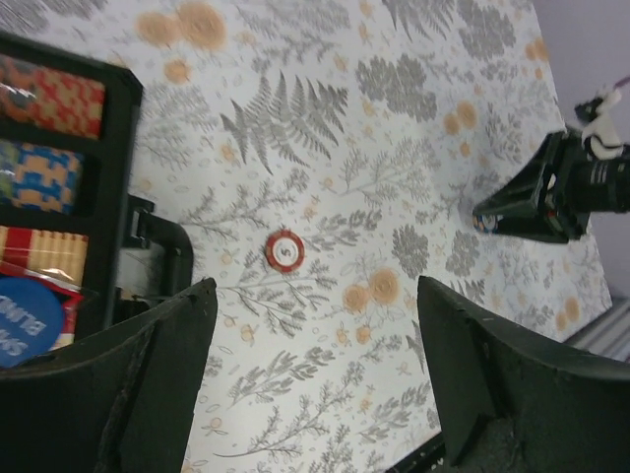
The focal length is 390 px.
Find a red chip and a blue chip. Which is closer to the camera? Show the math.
Red chip: at (285, 246), depth ≈ 36.6 cm
Blue chip: at (31, 312), depth ≈ 20.3 cm
Compare the depths: 20.3 < 36.6
Closer to the camera: blue chip
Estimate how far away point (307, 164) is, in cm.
39.4
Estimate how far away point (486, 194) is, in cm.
53.8
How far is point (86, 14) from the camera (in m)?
0.30
